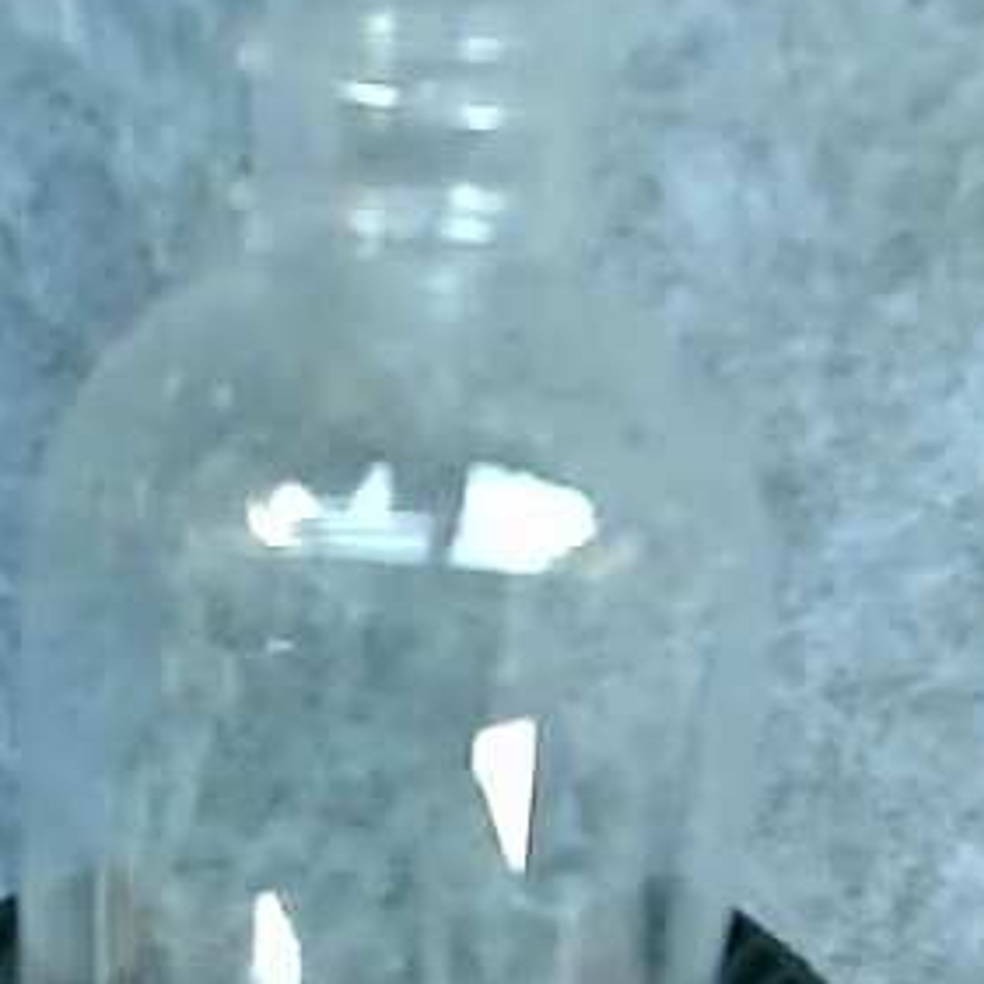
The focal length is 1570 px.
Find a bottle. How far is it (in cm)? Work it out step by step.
Location: (397, 558)
Edge pixels: (25, 706), (753, 716)
Apparent size = √((753 - 25)² + (716 - 706)²) = 728 px
Real size ≈ 5.0 cm
Distance from the camera = focal length · real size / apparent size = 1570 · 5.0 / 728 = 10.8 cm
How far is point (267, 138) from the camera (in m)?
0.10
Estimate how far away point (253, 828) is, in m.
0.11
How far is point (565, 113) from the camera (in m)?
0.10
